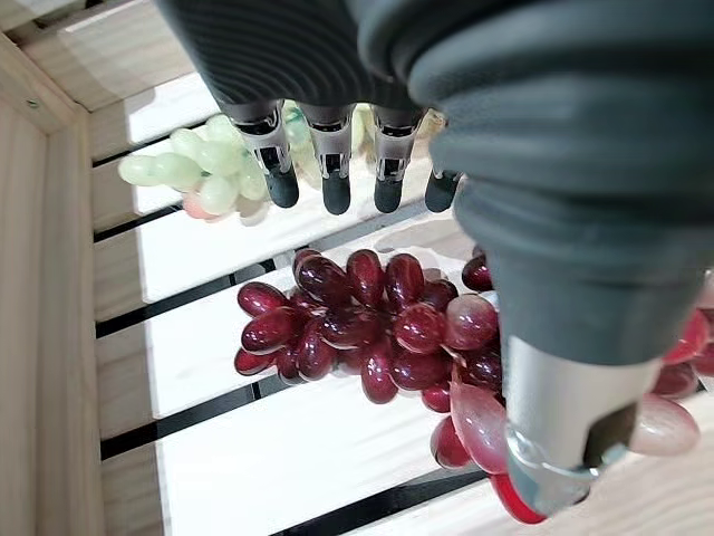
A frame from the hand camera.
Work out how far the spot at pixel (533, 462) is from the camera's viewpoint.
The camera is 0.077 m from the spot at pixel (533, 462).

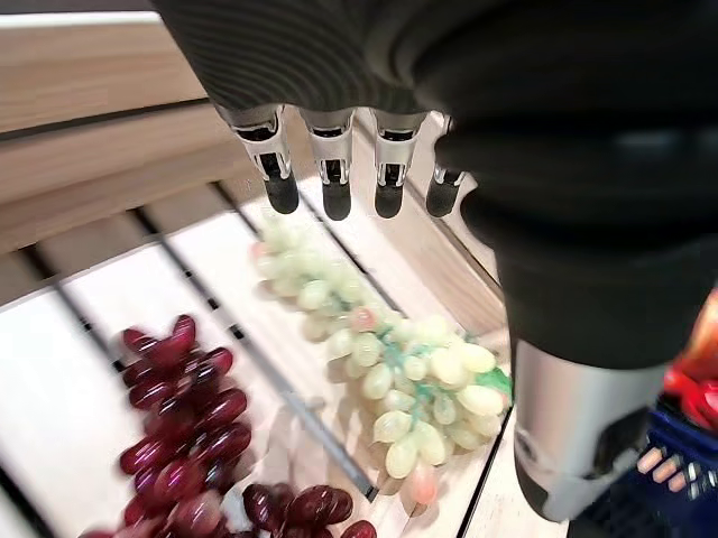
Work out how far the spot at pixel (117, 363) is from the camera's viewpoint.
The camera is 0.246 m from the spot at pixel (117, 363).

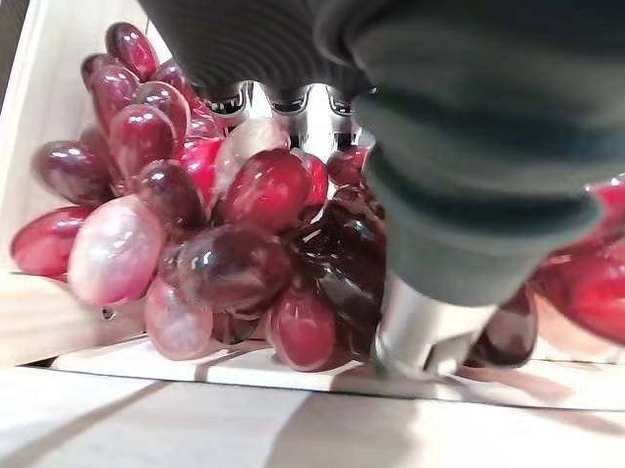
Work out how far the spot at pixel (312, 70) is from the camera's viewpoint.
The camera is 0.076 m from the spot at pixel (312, 70).

